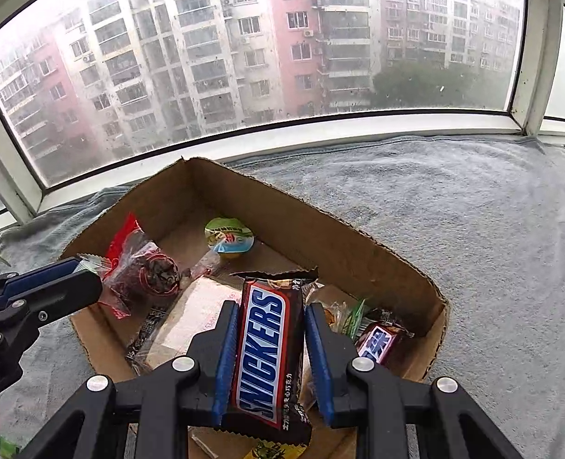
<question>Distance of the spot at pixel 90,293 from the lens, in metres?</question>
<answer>~0.123 metres</answer>
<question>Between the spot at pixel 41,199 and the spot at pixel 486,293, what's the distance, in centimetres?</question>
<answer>~58.8 centimetres</answer>
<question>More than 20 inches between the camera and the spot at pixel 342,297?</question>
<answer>nope</answer>
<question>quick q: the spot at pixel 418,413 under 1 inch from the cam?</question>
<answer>nope</answer>
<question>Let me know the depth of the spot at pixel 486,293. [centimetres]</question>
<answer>~19.4 centimetres</answer>
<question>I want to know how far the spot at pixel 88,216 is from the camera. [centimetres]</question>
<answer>~31.5 centimetres</answer>
